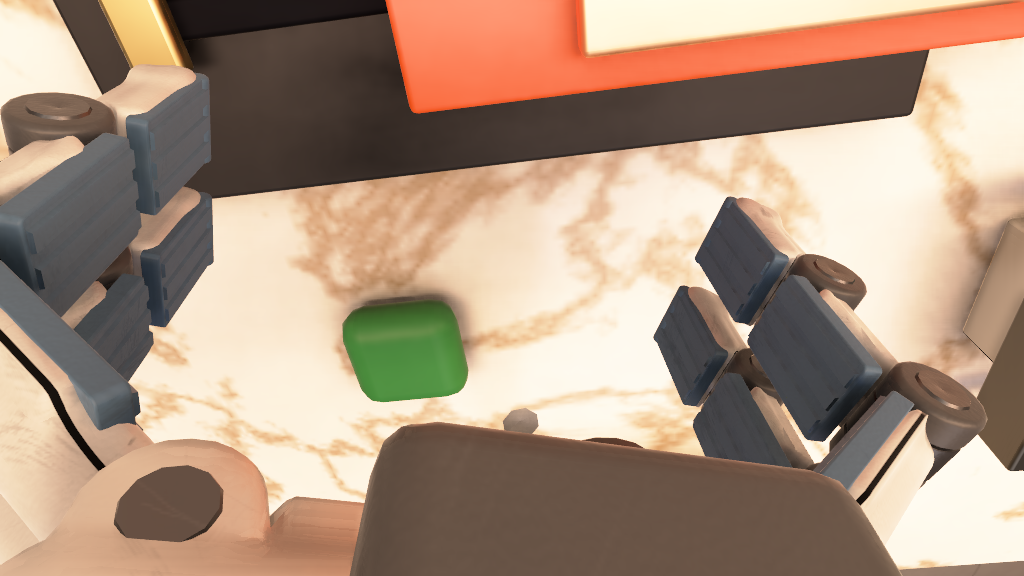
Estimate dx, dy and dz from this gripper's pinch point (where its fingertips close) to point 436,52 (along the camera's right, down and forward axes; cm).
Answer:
(-0.7, -4.0, -0.9)

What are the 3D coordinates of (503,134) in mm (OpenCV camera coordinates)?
(-3, -51, 196)

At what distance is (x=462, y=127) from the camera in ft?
0.639

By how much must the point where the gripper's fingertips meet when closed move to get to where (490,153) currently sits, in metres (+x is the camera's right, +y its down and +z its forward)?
(0.004, -0.030, 0.052)

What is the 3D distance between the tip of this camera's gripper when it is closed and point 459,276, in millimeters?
104

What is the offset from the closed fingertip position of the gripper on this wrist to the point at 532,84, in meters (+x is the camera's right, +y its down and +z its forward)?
(0.016, -0.034, -0.004)

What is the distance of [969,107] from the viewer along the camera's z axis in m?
0.211

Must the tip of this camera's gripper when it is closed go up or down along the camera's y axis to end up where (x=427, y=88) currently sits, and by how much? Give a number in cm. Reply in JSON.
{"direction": "up", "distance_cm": 3.3}

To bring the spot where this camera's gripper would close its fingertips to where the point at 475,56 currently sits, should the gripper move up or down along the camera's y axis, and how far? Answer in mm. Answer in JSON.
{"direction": "up", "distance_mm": 40}

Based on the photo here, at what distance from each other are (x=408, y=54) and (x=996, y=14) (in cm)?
13.6

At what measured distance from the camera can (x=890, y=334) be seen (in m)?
0.272

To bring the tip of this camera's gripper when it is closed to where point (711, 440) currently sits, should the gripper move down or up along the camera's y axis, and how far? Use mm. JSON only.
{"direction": "down", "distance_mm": 50}

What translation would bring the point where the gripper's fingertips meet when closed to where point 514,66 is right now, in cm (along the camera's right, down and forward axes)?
(1.1, -3.8, -0.7)

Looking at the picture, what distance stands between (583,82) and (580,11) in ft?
0.060

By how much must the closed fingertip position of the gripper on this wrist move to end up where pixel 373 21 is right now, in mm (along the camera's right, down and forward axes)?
(-30, -64, 27)

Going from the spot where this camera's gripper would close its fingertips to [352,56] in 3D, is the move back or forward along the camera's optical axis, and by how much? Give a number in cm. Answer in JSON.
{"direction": "forward", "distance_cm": 3.3}

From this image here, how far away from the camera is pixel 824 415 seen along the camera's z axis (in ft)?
0.346

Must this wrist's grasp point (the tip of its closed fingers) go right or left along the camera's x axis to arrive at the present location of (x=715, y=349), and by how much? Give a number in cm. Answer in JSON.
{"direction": "right", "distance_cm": 6.0}

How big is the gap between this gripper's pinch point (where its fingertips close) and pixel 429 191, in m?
0.085
